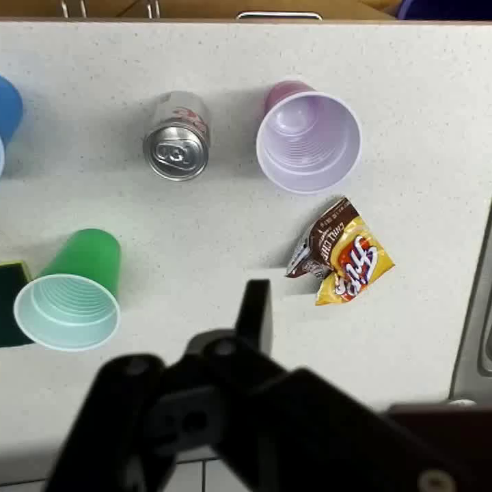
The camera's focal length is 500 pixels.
Compute the norm of the vector from the silver soda can at (178,137) to the green cup at (65,306). [inches] Number only.
8.8
Width across the silver soda can, please. [inches] Number only.
1.9
Measure the width of the green cup from the image. [inches] Number only.
4.9
